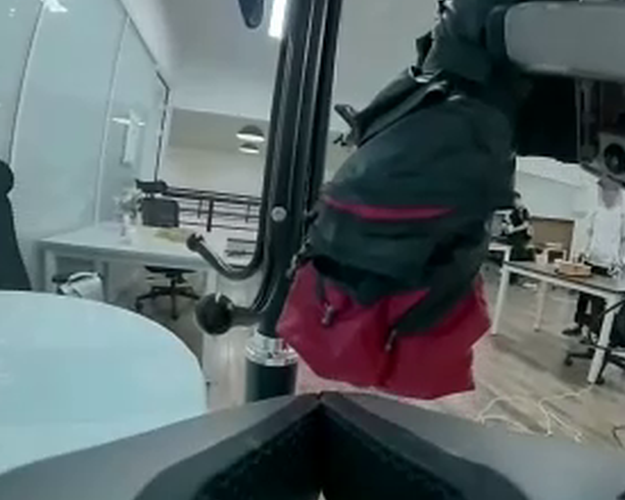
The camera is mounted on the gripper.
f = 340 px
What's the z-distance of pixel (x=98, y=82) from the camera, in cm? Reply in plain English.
Looking through the camera, pixel (x=98, y=82) is about 192.6 cm away.

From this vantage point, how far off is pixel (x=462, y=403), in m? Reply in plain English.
Relative to the camera, pixel (x=462, y=403) sits at a depth of 2.032 m.

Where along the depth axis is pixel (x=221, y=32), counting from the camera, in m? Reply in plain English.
In camera coordinates, pixel (x=221, y=32) has a depth of 3.342 m.

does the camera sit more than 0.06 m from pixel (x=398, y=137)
yes

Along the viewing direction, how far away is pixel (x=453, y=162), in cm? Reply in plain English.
Along the camera's viewing axis, pixel (x=453, y=162) is 11.0 cm out.

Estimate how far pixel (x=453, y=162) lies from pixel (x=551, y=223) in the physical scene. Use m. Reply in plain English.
Measured in 3D, the distance from pixel (x=551, y=223) to pixel (x=453, y=162) is 5.019 m.

